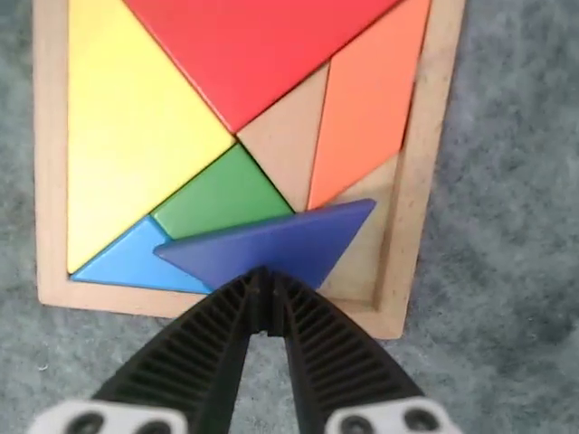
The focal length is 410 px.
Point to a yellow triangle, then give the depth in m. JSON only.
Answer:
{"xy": [128, 136], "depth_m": 0.126}

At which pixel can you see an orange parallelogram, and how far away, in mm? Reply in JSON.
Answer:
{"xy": [366, 108], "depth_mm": 124}

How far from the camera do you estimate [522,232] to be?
143 mm

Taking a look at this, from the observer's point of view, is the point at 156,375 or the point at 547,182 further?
the point at 547,182

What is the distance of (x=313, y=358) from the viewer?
0.301ft

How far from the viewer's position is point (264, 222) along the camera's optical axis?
0.128 metres

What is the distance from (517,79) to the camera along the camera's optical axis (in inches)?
5.22

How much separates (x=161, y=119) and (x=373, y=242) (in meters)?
0.078

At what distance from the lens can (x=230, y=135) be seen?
0.412ft

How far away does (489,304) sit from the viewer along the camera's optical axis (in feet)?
0.485

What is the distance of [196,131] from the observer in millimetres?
125

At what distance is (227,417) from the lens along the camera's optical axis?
0.314 ft

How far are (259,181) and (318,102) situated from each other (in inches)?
1.18

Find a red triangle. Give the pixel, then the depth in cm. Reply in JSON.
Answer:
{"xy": [245, 46], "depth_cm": 12.0}

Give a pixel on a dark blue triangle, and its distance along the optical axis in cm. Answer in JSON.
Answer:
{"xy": [272, 245], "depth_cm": 12.6}

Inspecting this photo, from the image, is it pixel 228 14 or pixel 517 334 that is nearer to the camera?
pixel 228 14

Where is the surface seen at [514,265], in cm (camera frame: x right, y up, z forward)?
(8.1, -1.9, 14.5)

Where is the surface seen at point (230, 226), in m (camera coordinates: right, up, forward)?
(-0.017, -0.005, 0.131)

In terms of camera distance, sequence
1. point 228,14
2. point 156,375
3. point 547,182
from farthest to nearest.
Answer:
point 547,182 → point 228,14 → point 156,375

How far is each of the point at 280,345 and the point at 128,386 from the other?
0.076 metres

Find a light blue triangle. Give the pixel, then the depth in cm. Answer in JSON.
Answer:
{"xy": [128, 262], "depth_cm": 13.4}

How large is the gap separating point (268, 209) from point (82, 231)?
0.197ft
